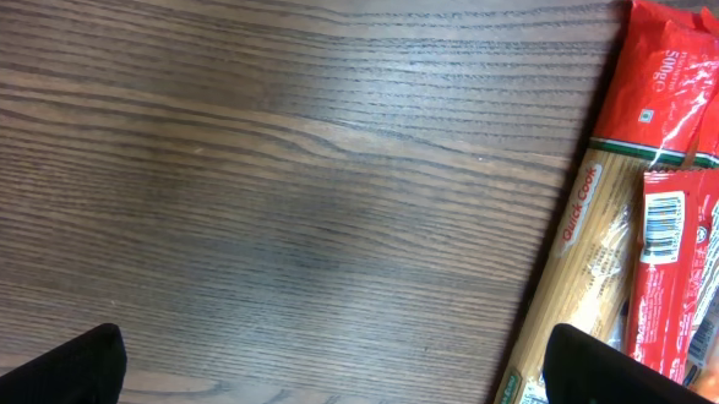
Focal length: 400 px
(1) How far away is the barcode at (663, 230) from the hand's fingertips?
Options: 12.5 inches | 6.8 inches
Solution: 6.8 inches
